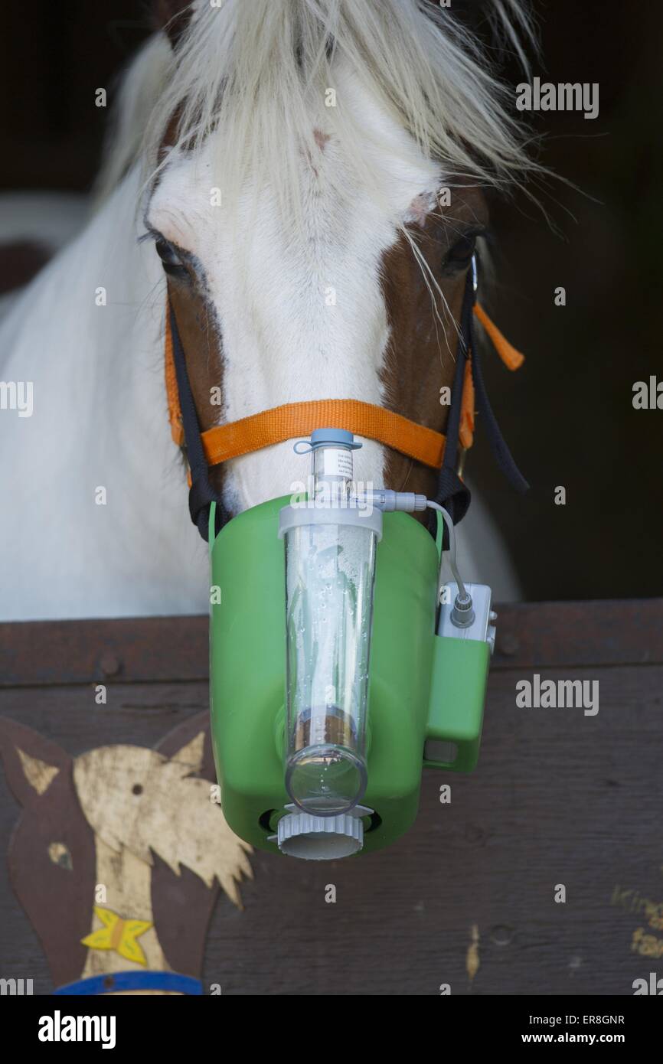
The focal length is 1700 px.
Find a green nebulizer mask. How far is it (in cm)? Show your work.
Location: (338, 662)
Edges: (331, 856), (347, 432)
Size in the image = √((347 - 331)² + (856 - 432)²) = 424 px
Actual size ≈ 26.7 cm
Distance = focal length × actual size / size in the image = 1700 × 26.7 / 424 = 107.1 cm
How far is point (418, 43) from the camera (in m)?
1.24
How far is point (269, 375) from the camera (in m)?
1.15
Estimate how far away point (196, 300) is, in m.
1.22
